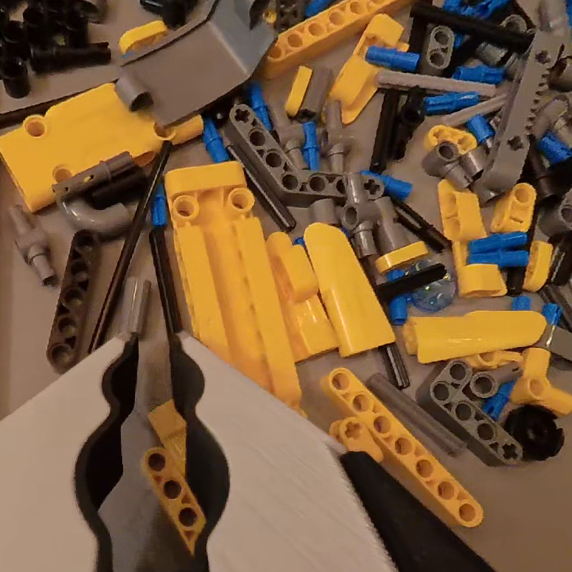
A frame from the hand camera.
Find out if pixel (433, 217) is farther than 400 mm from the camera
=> no
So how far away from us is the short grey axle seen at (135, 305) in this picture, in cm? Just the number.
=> 15.8
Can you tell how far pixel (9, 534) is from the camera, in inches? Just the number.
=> 2.7
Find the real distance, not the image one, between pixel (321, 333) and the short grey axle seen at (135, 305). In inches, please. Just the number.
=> 2.0
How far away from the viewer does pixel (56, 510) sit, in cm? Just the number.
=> 7.5
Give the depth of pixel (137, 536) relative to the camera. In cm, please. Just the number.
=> 14.1
